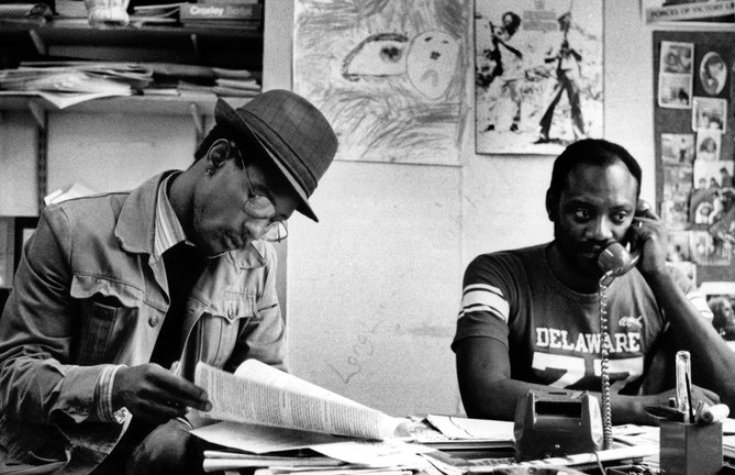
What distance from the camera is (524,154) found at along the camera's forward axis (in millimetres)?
3263

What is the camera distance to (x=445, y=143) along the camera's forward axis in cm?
323

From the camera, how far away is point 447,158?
10.6ft

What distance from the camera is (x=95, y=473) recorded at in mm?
1795

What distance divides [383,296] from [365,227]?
263 millimetres

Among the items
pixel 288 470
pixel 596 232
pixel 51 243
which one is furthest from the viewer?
pixel 596 232

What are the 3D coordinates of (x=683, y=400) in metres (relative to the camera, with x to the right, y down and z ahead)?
(0.47, 0.24, 1.31)

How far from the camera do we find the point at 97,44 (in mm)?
3368

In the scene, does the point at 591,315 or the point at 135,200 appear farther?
the point at 591,315

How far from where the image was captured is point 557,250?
2.42 m

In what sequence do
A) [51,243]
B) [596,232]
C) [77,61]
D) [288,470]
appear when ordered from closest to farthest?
[288,470] → [51,243] → [596,232] → [77,61]

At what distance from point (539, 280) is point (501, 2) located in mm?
1362

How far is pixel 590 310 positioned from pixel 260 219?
976 mm

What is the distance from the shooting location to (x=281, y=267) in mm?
3130

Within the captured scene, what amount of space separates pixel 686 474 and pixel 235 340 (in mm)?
1144

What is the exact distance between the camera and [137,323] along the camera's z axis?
185 cm

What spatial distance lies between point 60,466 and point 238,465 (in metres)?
0.62

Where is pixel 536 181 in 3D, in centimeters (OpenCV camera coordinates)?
(63, -21, 327)

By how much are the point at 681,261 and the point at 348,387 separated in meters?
1.35

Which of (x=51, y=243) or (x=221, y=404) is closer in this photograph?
(x=221, y=404)

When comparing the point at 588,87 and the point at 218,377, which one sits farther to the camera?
the point at 588,87

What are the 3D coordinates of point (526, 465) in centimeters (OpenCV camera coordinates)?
(23, 32, 123)

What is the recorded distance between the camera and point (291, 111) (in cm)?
189
